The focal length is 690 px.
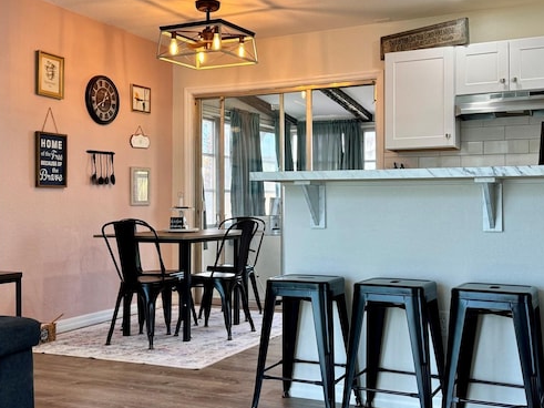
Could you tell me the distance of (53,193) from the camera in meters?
5.59

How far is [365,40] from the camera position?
20.7ft

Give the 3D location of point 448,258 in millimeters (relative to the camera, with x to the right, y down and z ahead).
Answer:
(850, 264, 3363)

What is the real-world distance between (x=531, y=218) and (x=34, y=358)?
3.27 m

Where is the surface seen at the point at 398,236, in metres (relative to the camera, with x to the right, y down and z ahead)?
(0.63, 0.16, 3.48)

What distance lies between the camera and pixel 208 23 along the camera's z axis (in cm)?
483

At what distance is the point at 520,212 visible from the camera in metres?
3.22

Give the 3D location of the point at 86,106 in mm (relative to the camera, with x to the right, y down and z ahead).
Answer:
(-1602, -839, 5947)

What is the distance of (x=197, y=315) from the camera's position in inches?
258

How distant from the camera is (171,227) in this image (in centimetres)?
578

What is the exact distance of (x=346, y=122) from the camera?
658 cm

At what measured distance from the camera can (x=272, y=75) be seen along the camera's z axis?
265 inches

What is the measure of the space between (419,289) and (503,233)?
534 mm

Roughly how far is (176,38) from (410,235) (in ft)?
8.38

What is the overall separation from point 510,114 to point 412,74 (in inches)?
34.0

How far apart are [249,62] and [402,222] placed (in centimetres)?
230

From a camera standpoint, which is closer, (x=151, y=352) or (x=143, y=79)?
(x=151, y=352)

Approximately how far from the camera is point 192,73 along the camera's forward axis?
710 centimetres

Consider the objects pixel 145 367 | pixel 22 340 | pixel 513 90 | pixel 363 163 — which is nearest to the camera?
pixel 22 340

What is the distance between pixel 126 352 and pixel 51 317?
108cm

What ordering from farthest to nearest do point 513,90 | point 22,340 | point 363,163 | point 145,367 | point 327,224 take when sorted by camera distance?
point 363,163
point 513,90
point 145,367
point 327,224
point 22,340
